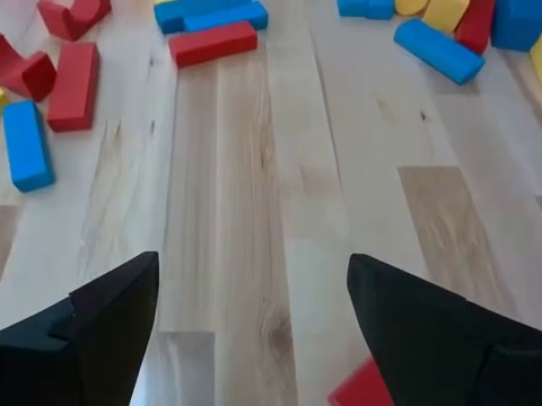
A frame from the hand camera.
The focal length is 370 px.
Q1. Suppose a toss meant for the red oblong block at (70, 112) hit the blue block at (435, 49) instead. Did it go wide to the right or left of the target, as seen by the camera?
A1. Right

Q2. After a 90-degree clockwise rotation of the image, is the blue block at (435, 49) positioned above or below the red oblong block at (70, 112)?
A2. Below

